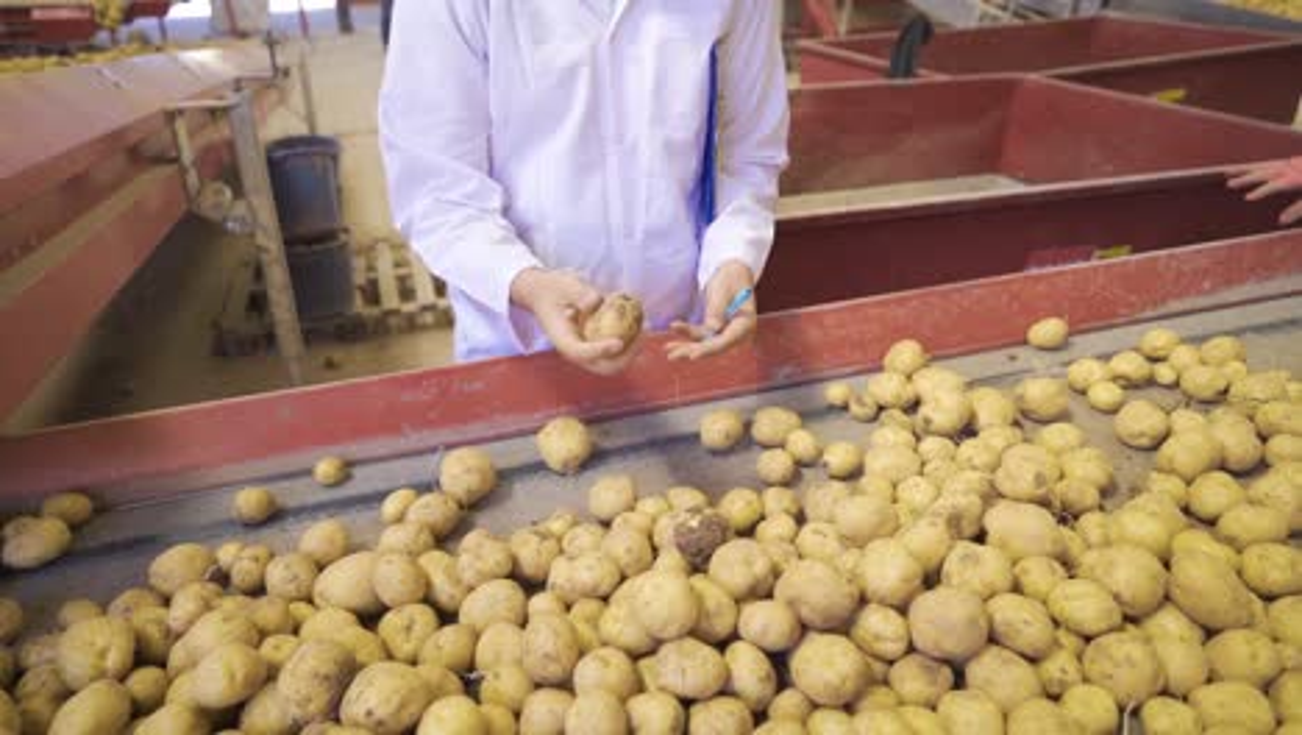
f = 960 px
Pick the farther one: the surface at (713, 12) or the potato with dirt spot at (1208, 591).
Answer: surface at (713, 12)
Work out how far the surface at (446, 530) is from the camera's viewpoint. Measure in centimetres. Roughly is fine.
Answer: 94
Tell me the distance between the camera and the surface at (457, 54). Measure in centimetres. Roughly is fine.
Answer: 95
Find the depth of the surface at (168, 630). Measure in centimetres. Roughly is fine.
Answer: 84
